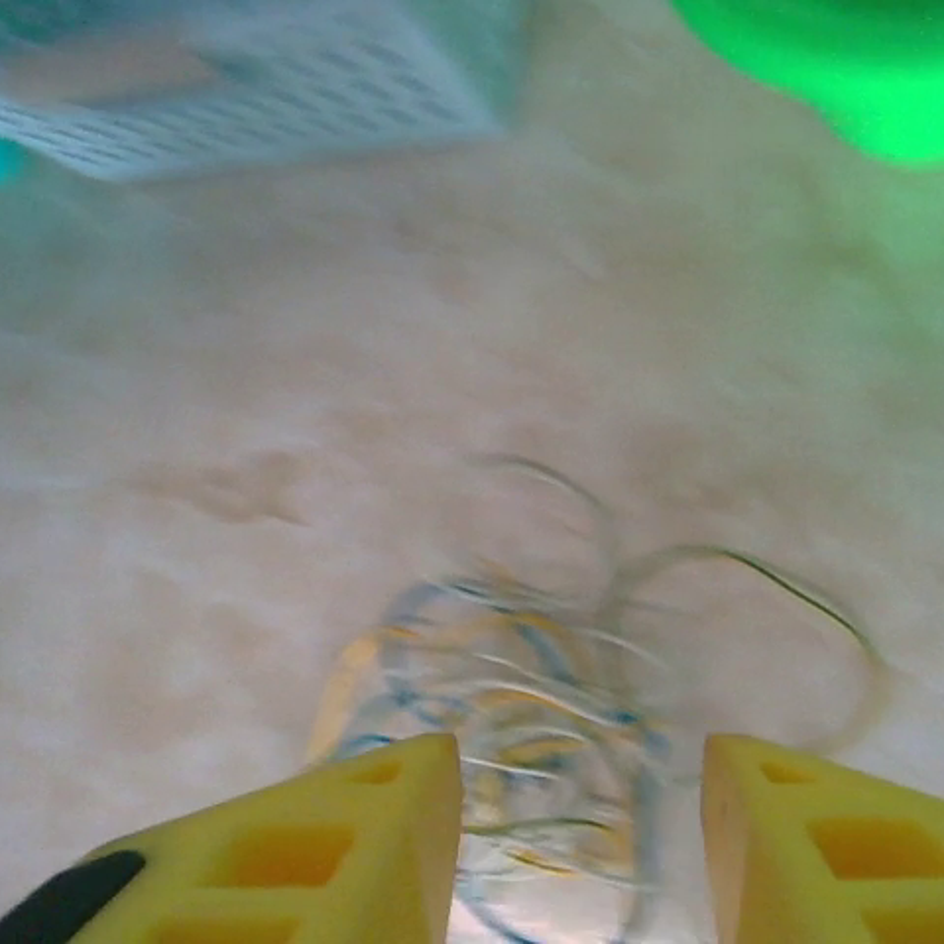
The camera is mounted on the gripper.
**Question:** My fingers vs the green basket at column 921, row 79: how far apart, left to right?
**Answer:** right 5.9 centimeters

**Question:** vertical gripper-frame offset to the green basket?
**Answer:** up 7.7 centimeters

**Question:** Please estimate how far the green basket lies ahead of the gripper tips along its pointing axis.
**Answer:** approximately 8.0 centimeters

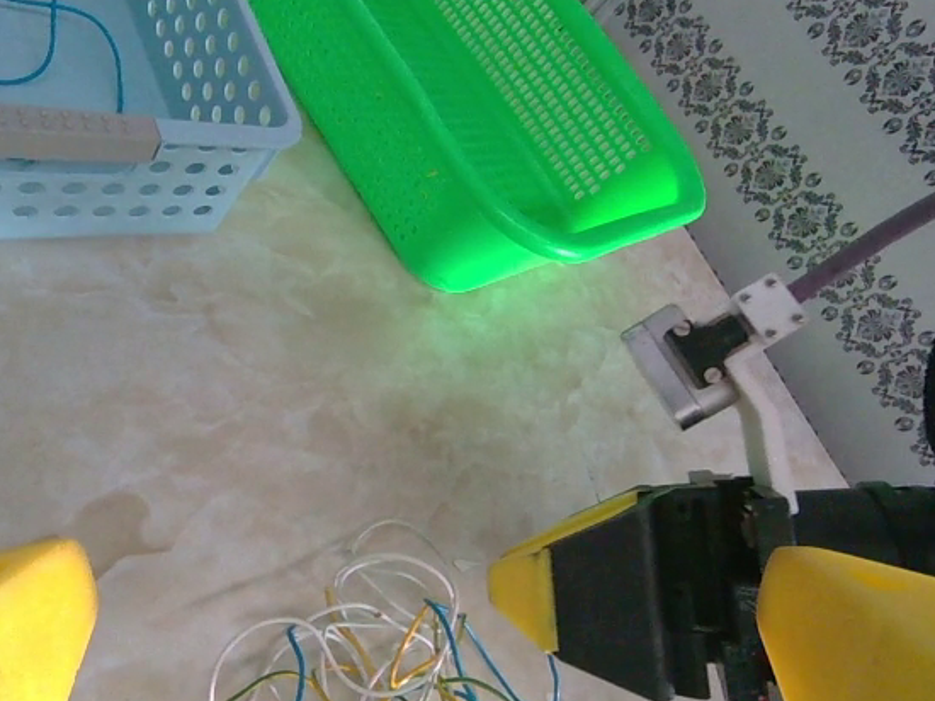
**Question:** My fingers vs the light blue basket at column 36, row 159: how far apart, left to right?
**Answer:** left 12.6 centimeters

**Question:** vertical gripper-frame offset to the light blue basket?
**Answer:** up 2.9 centimeters

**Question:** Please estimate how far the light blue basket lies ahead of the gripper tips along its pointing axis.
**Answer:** approximately 14.8 centimeters

